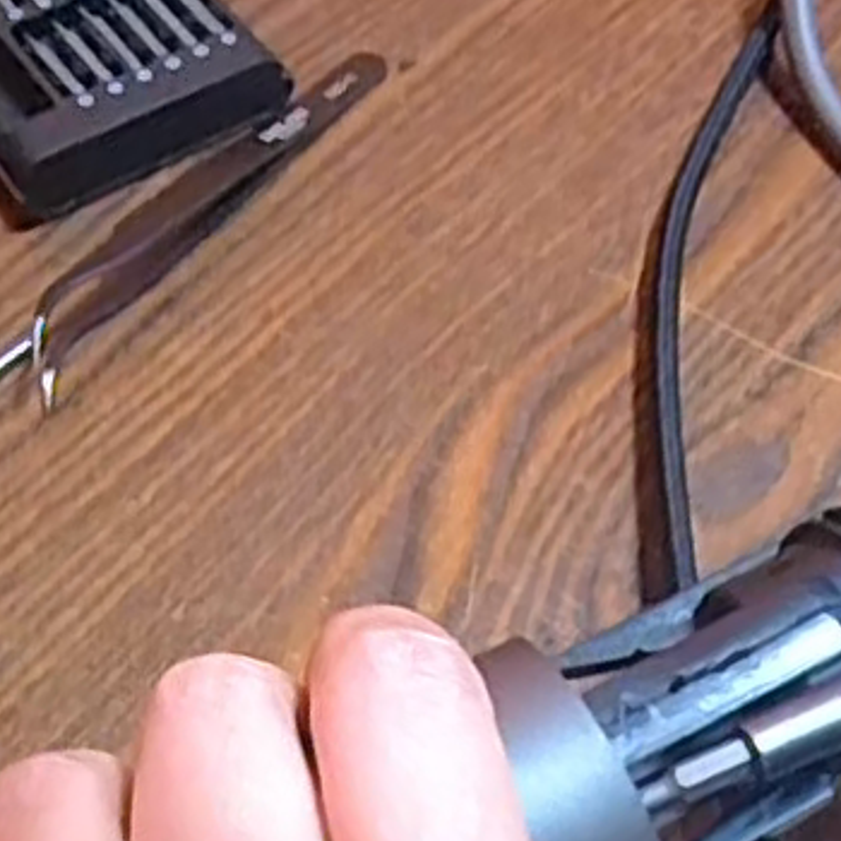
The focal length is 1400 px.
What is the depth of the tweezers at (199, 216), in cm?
29.3
